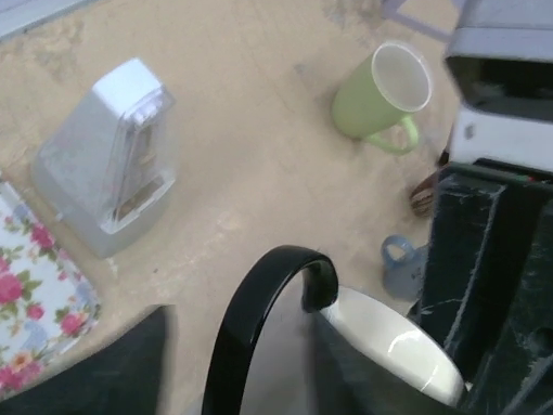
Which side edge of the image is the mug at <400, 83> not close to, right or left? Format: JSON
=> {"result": "left"}
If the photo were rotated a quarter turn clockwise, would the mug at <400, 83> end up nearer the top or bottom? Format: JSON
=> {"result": "bottom"}
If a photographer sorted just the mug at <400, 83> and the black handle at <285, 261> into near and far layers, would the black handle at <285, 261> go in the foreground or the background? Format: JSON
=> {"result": "the foreground"}
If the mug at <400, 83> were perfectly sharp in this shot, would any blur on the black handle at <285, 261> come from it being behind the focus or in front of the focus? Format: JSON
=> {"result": "in front of the focus"}
